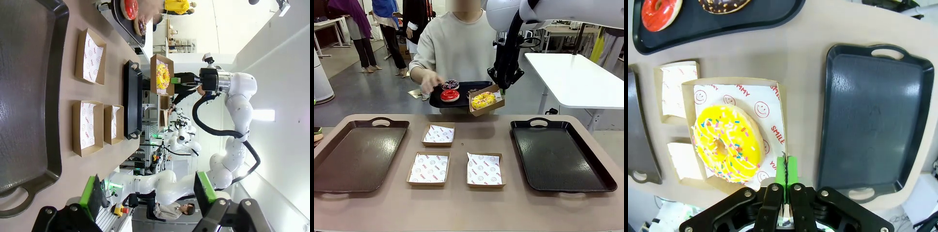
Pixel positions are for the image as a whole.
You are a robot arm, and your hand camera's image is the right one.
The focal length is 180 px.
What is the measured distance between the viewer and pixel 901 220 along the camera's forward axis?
1704 mm

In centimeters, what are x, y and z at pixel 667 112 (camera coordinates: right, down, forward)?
(-30.5, -1.8, 38.7)

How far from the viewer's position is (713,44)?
330 millimetres

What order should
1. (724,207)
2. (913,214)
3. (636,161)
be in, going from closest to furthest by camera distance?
(724,207)
(636,161)
(913,214)

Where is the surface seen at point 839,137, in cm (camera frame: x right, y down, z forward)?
(12.6, 4.0, 39.2)

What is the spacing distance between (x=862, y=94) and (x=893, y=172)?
0.268 m

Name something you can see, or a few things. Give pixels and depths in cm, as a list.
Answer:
- yellow donut [728, 143]: 15.4 cm

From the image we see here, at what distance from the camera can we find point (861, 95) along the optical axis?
1.177ft

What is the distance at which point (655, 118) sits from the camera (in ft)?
1.294

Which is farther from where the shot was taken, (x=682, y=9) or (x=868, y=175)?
(x=868, y=175)

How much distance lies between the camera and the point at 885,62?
33.1 cm

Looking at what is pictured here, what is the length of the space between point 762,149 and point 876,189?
44.7 cm

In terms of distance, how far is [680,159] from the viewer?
1.366 ft

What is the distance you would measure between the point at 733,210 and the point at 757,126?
8.3cm

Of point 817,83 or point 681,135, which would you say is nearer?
point 817,83

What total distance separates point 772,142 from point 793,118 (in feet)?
0.747

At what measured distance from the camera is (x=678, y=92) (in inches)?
14.47

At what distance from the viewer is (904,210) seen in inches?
58.13
